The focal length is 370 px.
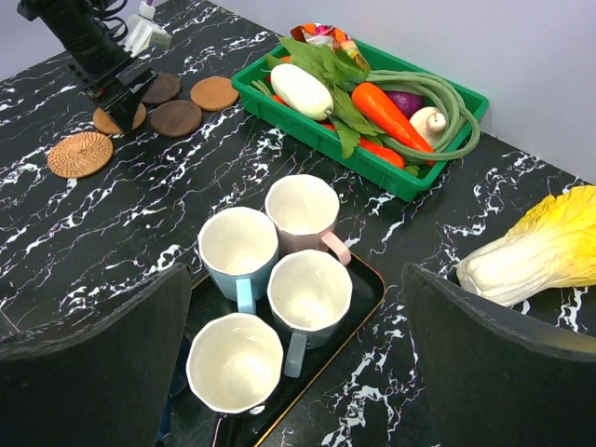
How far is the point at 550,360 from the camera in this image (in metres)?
0.061

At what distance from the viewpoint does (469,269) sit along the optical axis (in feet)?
1.445

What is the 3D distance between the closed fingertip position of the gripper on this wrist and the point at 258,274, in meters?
0.226

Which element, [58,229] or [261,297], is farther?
[58,229]

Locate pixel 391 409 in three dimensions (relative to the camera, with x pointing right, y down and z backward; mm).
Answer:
(100, 202, -403)

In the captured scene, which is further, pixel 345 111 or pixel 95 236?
pixel 345 111

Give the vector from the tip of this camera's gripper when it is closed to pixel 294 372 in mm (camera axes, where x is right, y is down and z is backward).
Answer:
(-5, 111, -179)

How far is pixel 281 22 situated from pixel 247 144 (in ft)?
1.139

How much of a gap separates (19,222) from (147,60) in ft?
1.330

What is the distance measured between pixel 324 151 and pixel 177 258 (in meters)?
0.284

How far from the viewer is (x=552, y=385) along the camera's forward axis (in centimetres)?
6.1

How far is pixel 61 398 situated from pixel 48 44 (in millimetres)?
922

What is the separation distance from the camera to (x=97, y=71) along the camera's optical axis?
1.733 feet

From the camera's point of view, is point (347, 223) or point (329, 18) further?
point (329, 18)

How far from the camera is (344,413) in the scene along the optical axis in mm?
399

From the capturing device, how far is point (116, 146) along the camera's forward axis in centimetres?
60.4

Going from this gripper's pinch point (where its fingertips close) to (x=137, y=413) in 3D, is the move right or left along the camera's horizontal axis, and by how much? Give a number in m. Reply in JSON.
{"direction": "left", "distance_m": 0.043}

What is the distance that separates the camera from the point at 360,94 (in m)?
0.573

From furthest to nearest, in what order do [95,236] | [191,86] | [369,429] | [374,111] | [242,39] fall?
[242,39] → [191,86] → [374,111] → [95,236] → [369,429]

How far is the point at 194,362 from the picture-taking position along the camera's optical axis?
314mm

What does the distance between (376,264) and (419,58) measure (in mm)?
392

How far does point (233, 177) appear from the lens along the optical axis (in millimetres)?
575

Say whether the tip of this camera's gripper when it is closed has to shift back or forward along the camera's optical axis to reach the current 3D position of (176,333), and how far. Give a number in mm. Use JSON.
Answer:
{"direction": "back", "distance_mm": 19}

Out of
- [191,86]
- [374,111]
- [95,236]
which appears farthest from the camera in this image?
[191,86]

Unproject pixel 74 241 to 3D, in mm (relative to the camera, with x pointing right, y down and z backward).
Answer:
(-317, 20, -505)

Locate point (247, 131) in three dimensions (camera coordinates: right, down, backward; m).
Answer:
(-0.094, -0.166, -0.631)

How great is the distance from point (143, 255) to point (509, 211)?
543 millimetres
